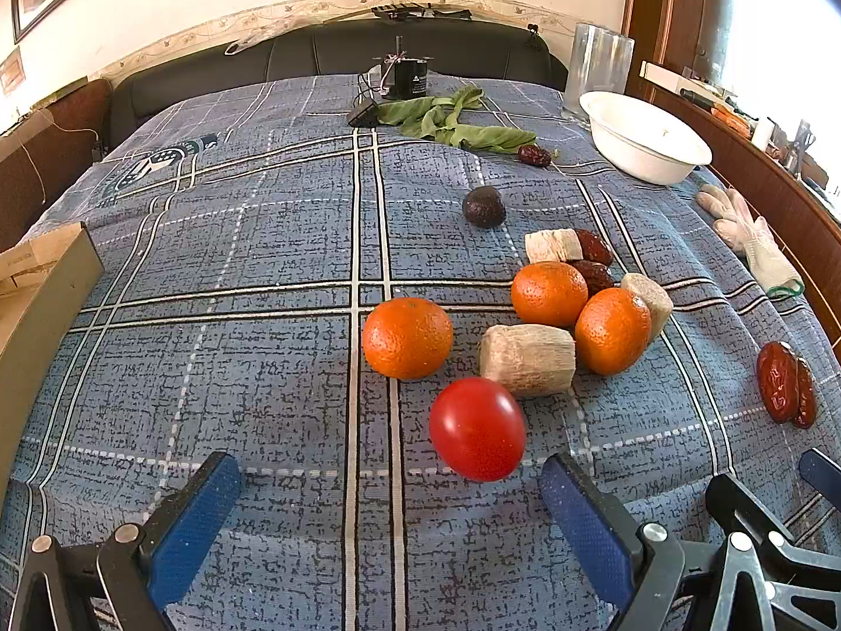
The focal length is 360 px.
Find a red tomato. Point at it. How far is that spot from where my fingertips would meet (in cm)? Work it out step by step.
Where the fingertips would meet: at (390, 444), depth ≈ 13.1 cm
Red tomato: at (475, 420), depth ≈ 9.4 cm
Forward = object depth − fingertip depth = 9.4 − 13.1 = -3.7 cm
Right of the fingertips ≈ 2.3 cm
Down from the fingertips ≈ -1.6 cm
Straight-line distance = √(forward² + right² + down²) = √((-3.7)² + 2.3² + (-1.6)²) = 4.6 cm
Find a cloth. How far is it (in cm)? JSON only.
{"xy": [213, 335], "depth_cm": 14.6}
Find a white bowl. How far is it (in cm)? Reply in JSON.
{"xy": [652, 160], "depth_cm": 22.3}
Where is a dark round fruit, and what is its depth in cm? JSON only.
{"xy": [485, 210], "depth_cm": 18.1}
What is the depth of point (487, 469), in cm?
9.5
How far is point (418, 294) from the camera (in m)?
0.159
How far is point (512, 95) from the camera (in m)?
0.393
